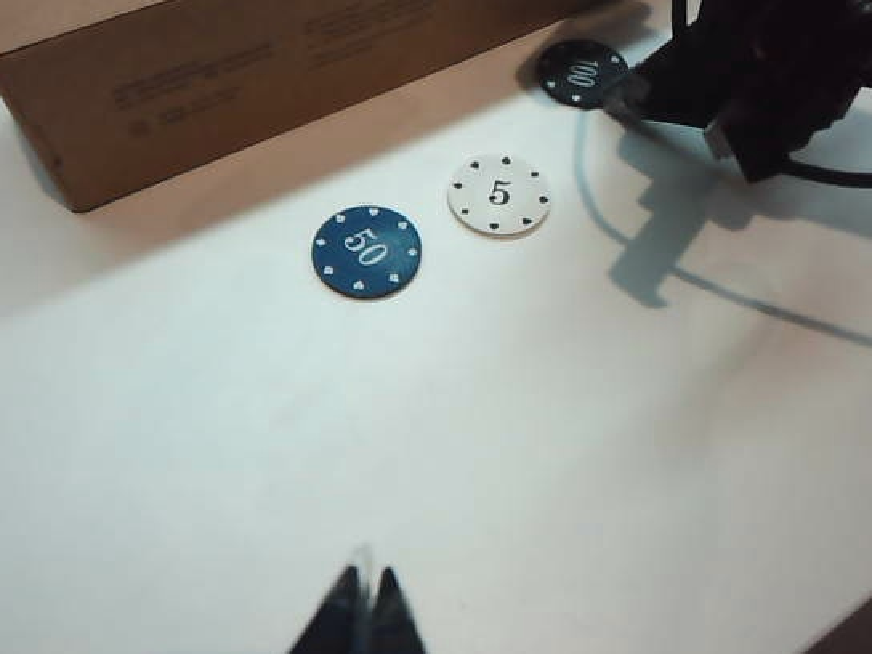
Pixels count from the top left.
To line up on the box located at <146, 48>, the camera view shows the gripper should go up.
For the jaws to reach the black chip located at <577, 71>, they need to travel 6.6 centimeters to the right, 1.8 centimeters up and 25.0 centimeters forward.
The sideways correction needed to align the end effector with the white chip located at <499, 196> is 3.0 centimeters to the right.
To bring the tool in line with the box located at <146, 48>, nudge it left.
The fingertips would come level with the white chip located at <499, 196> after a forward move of 19.0 centimeters.
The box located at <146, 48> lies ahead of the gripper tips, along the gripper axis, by 17.1 centimeters.
